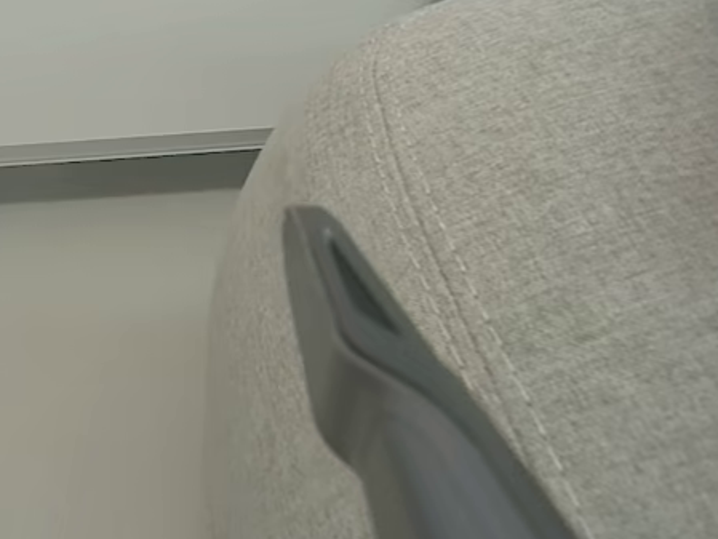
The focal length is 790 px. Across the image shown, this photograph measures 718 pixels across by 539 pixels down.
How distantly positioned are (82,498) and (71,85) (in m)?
0.270

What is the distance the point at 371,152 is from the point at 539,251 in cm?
5.6

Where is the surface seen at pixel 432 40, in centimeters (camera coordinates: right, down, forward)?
(2.1, -6.7, 24.0)

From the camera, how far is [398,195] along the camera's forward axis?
0.205 meters

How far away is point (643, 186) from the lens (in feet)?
0.607

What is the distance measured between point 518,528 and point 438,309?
4.34 inches

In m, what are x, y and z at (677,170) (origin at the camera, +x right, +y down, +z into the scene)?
(0.063, -0.021, 0.186)

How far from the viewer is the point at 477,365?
17.2 cm

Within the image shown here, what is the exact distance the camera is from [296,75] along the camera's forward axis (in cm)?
55.9

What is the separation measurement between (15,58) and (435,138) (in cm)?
37.8

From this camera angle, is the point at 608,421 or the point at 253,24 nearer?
the point at 608,421

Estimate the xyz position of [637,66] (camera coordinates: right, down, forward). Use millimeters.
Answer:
(64, -49, 212)

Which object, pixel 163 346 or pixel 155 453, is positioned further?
pixel 163 346

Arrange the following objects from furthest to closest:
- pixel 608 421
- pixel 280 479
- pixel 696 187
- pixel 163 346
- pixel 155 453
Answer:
1. pixel 163 346
2. pixel 155 453
3. pixel 280 479
4. pixel 696 187
5. pixel 608 421

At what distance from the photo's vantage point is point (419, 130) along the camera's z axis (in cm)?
21.5

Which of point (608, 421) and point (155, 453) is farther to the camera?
point (155, 453)

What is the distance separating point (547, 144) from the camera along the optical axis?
19.8cm

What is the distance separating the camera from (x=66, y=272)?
1.853 ft

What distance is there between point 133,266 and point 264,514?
39.8 centimetres

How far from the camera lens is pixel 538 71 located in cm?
21.6

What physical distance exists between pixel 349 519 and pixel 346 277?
3.80 inches

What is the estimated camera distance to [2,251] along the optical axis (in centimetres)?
56.6

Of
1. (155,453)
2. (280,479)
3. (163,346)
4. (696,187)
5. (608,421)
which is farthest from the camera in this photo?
(163,346)
